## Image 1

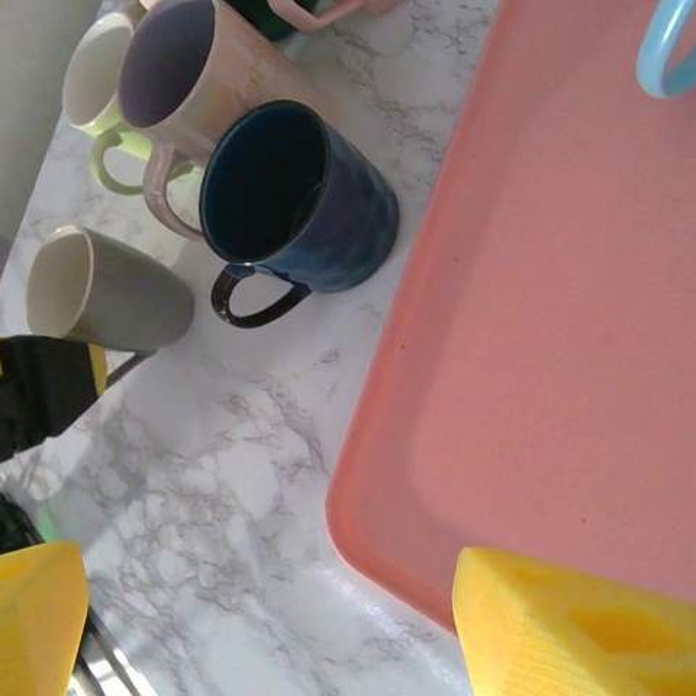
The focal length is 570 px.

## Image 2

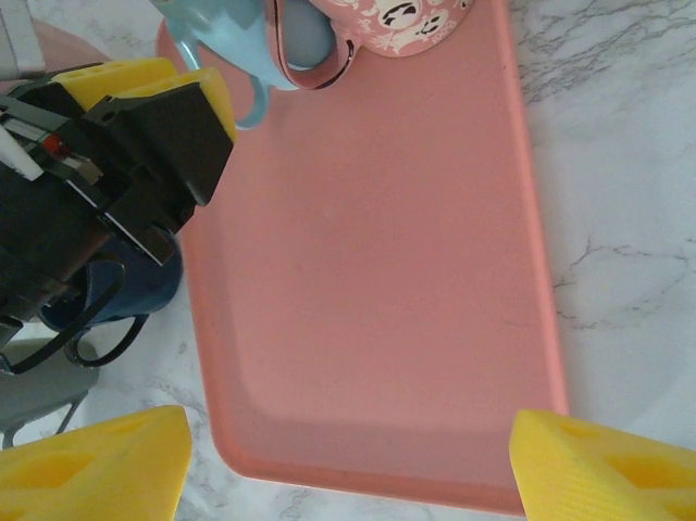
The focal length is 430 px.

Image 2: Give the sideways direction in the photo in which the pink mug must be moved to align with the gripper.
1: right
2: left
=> 2
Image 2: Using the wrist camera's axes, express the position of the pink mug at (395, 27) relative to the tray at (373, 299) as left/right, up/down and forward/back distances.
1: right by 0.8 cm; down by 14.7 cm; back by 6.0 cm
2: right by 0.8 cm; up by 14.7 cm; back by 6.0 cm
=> 2
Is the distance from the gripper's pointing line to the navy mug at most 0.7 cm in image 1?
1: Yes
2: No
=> 2
